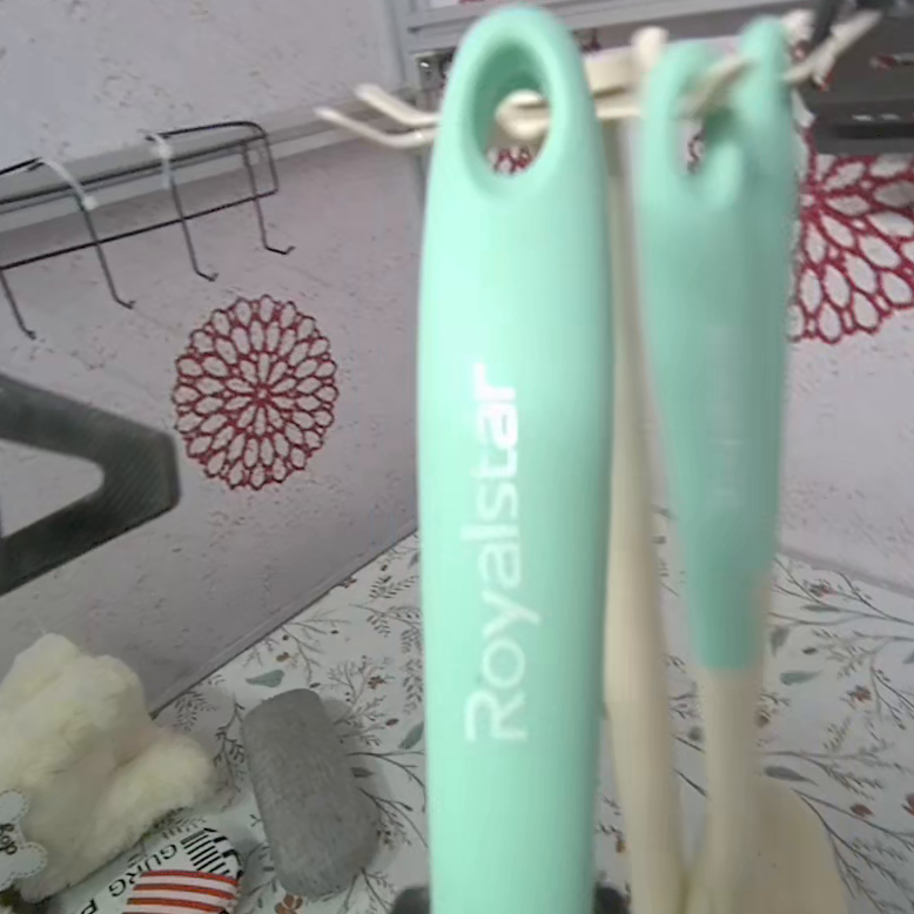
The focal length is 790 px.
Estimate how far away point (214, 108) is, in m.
0.652
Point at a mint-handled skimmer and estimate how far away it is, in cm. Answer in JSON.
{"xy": [513, 315], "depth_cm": 6.5}
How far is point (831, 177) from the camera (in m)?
0.574
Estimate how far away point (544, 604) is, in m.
0.068
